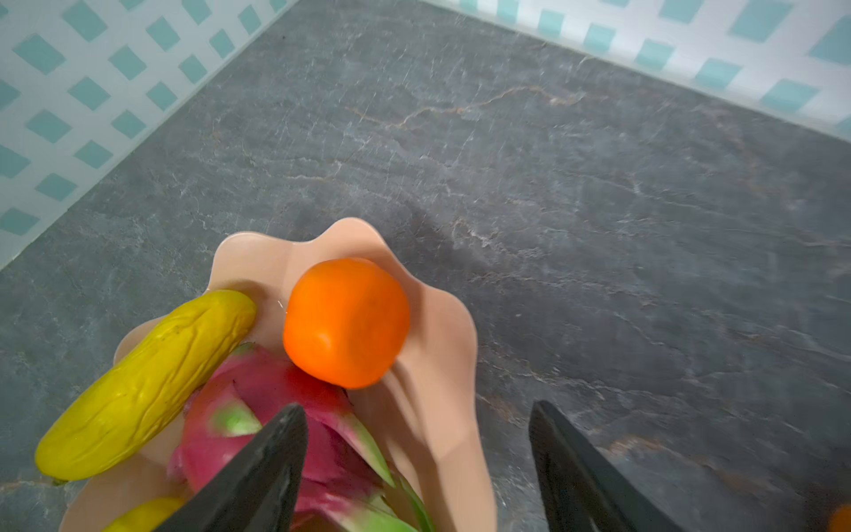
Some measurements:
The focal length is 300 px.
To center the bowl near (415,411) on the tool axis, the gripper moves 0.1 cm left and 9.6 cm down.
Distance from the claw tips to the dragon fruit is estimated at 11.8 cm.
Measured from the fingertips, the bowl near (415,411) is 12.3 cm away.
